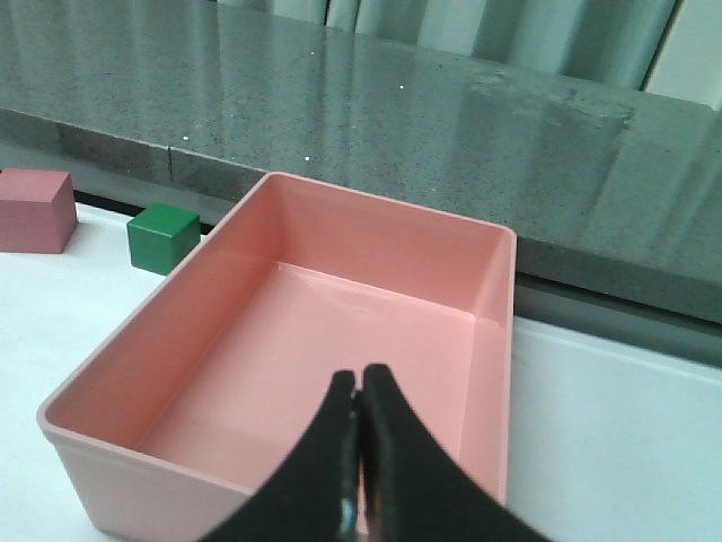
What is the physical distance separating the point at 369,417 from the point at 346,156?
531 mm

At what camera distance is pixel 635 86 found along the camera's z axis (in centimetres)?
104.0

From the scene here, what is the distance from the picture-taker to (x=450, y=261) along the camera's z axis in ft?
1.739

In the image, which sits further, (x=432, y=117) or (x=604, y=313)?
(x=432, y=117)

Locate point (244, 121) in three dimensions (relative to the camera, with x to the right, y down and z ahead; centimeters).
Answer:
(-13.0, -15.7, 64.1)

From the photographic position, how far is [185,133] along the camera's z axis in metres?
0.589

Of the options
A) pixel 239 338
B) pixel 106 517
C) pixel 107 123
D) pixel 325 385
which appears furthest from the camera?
pixel 107 123

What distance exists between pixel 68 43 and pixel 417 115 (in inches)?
19.31

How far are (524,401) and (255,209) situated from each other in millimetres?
287

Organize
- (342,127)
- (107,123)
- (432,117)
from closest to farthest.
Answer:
(107,123) → (342,127) → (432,117)

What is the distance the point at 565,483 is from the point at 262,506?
1.326 ft

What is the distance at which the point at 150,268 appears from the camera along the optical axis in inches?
21.47

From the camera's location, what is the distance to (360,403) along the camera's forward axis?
0.315 ft

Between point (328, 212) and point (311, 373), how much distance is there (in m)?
0.159

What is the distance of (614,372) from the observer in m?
0.520

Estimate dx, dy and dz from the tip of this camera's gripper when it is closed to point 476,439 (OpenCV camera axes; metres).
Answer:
(0.077, 0.090, 0.258)

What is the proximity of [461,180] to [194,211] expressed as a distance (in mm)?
289

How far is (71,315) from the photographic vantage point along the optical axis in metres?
0.485

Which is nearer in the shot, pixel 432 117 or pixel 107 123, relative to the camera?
pixel 107 123

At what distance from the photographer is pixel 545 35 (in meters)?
1.042

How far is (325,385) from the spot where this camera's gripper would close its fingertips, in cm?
34.2

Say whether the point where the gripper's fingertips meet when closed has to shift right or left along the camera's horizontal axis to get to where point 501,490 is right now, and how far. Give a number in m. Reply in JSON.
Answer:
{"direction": "right", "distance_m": 0.071}

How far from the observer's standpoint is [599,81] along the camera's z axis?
3.460 ft

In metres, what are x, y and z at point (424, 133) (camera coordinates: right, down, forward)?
(0.085, -0.156, 0.698)

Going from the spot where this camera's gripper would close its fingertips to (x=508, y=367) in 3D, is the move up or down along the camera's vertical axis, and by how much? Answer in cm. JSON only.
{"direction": "down", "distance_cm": 4.0}

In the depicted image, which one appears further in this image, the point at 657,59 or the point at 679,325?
the point at 657,59

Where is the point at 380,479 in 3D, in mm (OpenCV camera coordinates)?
(3, 30, 77)
